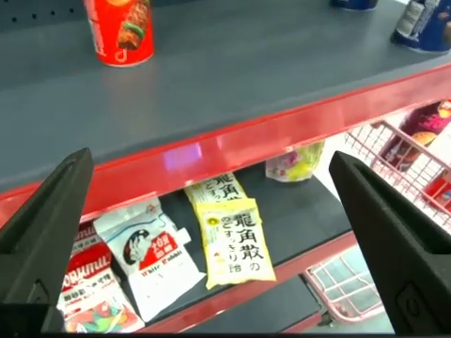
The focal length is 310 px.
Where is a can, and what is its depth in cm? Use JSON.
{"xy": [118, 17], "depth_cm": 30.0}
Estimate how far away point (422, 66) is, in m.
0.331
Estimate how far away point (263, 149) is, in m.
0.283
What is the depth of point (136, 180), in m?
0.246
